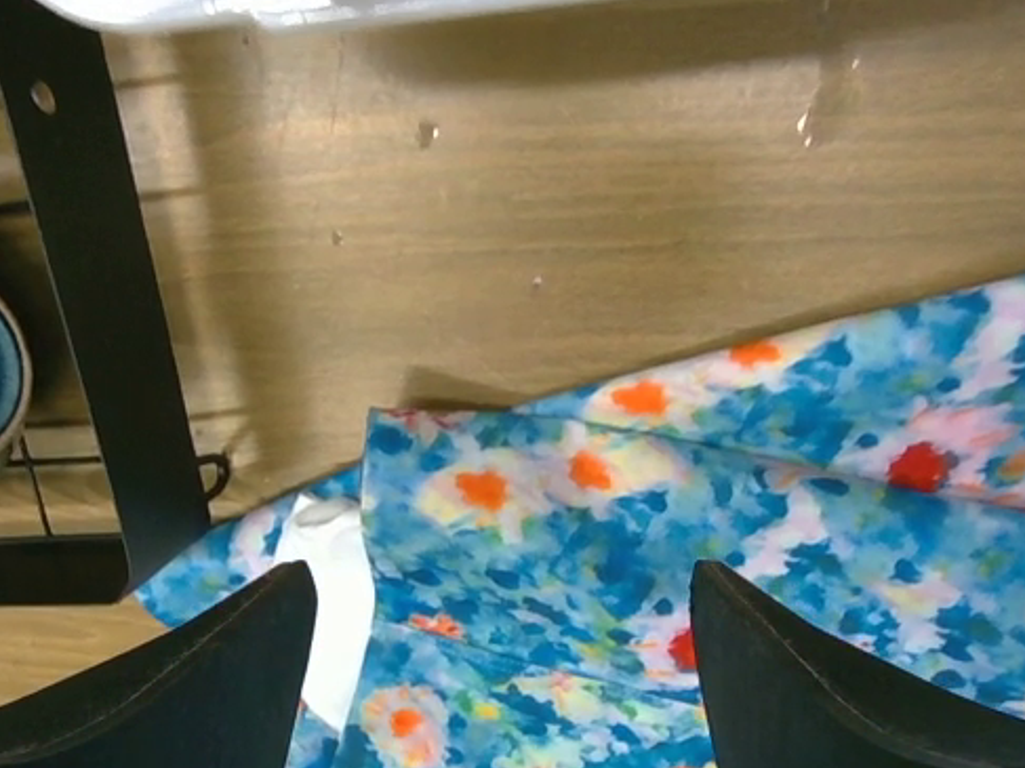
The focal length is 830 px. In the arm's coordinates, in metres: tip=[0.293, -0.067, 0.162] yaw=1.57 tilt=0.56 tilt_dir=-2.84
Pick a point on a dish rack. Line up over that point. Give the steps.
Dish rack: pixel (51, 76)
Spot straight below the gripper: (590, 394)
Error right in the image ≈ -0.148 m
Error up in the image ≈ 0.099 m
Image right, in the arm's axes = (cos(yaw), sin(yaw)) = (cos(1.57), sin(1.57)) = (0.001, 1.000)
Image up, in the arm's axes = (-sin(yaw), cos(yaw)) = (-1.000, 0.001)
Move = error right × image right + error up × image up = -0.148 × (0.001, 1.000) + 0.099 × (-1.000, 0.001) = (-0.099, -0.148) m
Goal = tip + move = (0.293, -0.067) + (-0.099, -0.148) = (0.194, -0.215) m
Distance to move = √((-0.099)² + (-0.148)²) = 0.178 m
Lined up to begin with (within 0.02 m)? 0.178 ≥ 0.02, so no
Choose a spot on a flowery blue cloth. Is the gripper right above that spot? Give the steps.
Flowery blue cloth: pixel (939, 476)
Spot straight below the gripper: (590, 394)
Error right in the image ≈ 0.116 m
Error up in the image ≈ -0.025 m
Image right, in the arm's axes = (cos(yaw), sin(yaw)) = (cos(1.57), sin(1.57)) = (0.001, 1.000)
Image up, in the arm's axes = (-sin(yaw), cos(yaw)) = (-1.000, 0.001)
Move = error right × image right + error up × image up = 0.116 × (0.001, 1.000) + (-0.025) × (-1.000, 0.001) = (0.025, 0.116) m
Goal = tip + move = (0.293, -0.067) + (0.025, 0.116) = (0.318, 0.049) m
Distance to move = √(0.025² + 0.116²) = 0.119 m
Lined up (within 0.02 m)? 0.119 ≥ 0.02, so no
